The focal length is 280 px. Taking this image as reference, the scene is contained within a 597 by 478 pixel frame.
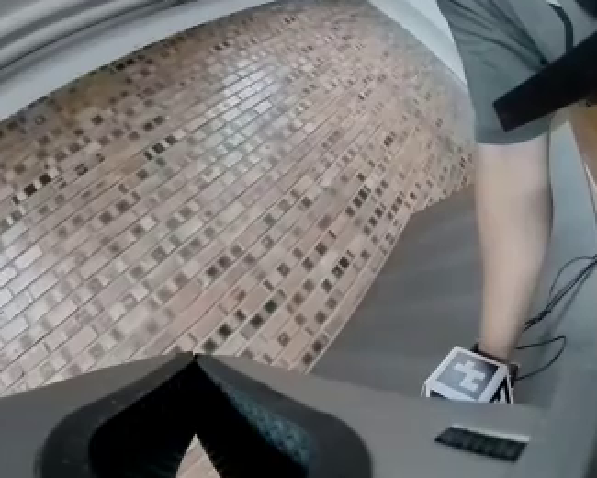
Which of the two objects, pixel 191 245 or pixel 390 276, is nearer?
pixel 191 245

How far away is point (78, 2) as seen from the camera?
0.812 meters

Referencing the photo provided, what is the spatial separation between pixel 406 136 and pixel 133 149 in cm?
175.8

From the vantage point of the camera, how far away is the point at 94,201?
34.44 inches

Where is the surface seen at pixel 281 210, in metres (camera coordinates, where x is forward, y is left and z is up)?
(1.241, 0.069, 0.125)

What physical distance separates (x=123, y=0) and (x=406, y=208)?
2.036m

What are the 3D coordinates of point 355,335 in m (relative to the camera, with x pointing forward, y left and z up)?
(1.116, -0.230, -0.371)

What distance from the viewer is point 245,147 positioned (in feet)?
4.218

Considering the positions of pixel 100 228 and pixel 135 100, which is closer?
pixel 100 228

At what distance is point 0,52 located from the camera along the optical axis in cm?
64.5

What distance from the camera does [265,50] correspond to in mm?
1692

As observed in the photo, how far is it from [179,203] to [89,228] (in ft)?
1.232

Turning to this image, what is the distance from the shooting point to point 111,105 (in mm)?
1051

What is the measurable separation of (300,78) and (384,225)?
3.508ft

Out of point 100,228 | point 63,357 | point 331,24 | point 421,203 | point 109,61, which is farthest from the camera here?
point 331,24

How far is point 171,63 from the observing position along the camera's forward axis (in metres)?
1.310

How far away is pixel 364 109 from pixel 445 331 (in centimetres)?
151.5

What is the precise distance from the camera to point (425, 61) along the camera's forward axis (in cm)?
282.4

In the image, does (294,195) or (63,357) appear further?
(294,195)

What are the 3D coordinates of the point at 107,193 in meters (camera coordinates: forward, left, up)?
(0.909, 0.742, 0.171)

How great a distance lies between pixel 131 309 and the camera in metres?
0.819

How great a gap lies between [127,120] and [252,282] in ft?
3.126

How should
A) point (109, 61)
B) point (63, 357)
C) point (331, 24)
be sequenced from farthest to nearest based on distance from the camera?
point (331, 24), point (109, 61), point (63, 357)
